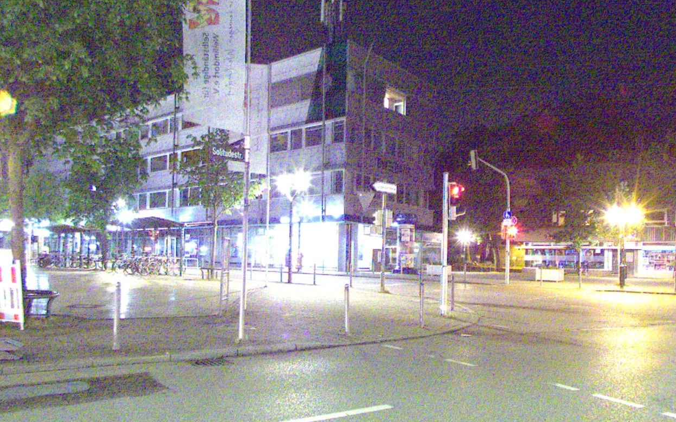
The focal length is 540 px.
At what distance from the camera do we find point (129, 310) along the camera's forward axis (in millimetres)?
10801

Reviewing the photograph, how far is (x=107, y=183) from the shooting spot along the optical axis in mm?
29749

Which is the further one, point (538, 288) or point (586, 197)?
point (586, 197)

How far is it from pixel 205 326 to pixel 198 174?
13.7 metres

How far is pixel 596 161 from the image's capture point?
52.6m

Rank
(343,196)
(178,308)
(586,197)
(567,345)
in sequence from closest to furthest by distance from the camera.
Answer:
1. (567,345)
2. (178,308)
3. (343,196)
4. (586,197)

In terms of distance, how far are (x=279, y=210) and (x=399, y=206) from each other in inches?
395

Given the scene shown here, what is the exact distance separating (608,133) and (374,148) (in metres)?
38.5

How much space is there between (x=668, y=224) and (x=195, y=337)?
44.8 m

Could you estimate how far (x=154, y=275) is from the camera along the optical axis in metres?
21.2

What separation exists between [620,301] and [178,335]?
15681mm

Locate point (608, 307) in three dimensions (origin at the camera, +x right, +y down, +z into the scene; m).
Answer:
(7.82, 2.73, 16.22)

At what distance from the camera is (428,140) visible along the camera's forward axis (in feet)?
160

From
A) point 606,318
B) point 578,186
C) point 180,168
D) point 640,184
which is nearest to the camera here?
point 606,318

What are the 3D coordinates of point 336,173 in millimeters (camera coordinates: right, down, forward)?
(-214, -2926, 44449)

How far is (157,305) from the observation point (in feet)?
38.5

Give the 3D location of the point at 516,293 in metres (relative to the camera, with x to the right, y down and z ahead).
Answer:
(6.61, 2.98, 20.54)

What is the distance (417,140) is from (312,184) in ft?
38.2

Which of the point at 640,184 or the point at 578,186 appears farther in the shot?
the point at 578,186

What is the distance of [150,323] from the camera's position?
29.8 ft

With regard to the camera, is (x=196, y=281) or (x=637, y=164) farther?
(x=637, y=164)

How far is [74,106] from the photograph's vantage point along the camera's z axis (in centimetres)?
900

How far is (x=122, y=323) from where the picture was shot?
8.93 m
